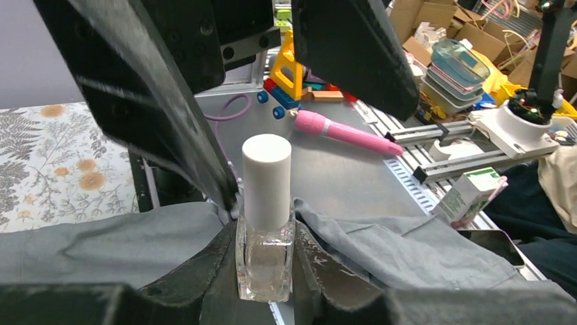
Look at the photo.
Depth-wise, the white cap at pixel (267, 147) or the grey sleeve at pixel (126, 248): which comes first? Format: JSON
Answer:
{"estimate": "white cap"}
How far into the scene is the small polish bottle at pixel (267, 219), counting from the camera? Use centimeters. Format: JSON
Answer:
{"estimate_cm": 11.0}
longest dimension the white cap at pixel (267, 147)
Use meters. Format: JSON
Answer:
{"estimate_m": 0.032}
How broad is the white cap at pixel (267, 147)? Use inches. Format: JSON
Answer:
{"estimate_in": 0.6}
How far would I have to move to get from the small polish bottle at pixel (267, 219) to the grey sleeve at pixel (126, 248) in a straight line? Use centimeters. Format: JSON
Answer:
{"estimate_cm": 37.9}
